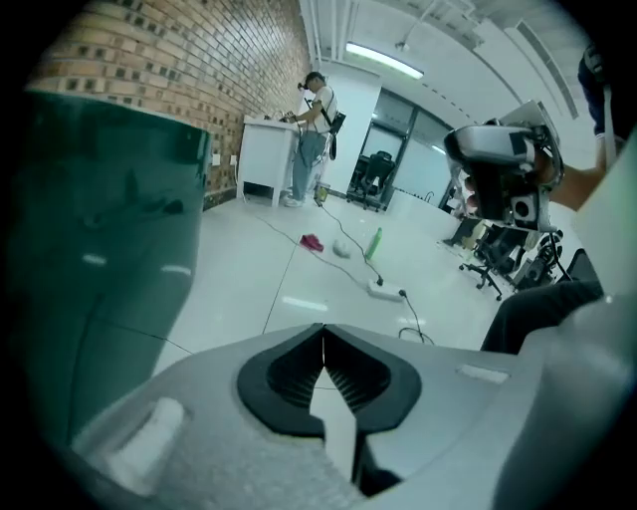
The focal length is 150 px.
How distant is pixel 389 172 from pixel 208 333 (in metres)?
3.087

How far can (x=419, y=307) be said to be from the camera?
27.84 inches

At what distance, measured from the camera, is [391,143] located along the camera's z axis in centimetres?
266.2

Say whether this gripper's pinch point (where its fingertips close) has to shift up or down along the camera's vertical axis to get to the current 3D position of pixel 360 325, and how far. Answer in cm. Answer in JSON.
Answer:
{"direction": "down", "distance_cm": 23.6}

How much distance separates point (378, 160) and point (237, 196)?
2.340 m

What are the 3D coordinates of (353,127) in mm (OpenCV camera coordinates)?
(622, -2361, 2360)

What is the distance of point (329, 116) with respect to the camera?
114.6 centimetres

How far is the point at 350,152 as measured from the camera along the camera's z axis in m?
2.609

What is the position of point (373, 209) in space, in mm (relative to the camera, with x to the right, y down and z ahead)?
(1087, -861, 2953)

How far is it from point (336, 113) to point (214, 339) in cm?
187.6

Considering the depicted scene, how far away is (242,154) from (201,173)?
1206 mm

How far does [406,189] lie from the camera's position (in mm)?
3139

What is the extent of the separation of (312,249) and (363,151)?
9.697 ft

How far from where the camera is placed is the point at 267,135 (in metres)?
1.106

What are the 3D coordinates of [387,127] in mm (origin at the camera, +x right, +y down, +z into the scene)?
(1401, -2627, 2473)

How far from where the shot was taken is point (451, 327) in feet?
2.023

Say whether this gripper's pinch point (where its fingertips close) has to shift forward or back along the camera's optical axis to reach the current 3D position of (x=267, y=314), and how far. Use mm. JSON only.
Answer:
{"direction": "forward", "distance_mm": 366}

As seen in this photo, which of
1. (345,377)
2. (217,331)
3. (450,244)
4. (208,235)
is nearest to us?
(345,377)

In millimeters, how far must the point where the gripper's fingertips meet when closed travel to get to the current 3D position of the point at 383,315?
615

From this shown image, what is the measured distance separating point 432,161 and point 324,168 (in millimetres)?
2607

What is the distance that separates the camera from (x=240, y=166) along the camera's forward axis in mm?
1233

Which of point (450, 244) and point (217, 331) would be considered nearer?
point (217, 331)

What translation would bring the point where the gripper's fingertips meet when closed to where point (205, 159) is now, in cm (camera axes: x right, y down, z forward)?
(-31.2, -29.3, 18.9)

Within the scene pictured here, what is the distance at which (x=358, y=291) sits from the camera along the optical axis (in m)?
0.709

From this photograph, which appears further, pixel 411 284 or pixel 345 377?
pixel 411 284

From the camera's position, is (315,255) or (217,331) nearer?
(217,331)

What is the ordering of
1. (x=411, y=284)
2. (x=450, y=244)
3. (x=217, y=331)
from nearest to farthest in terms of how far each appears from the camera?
(x=217, y=331) → (x=411, y=284) → (x=450, y=244)
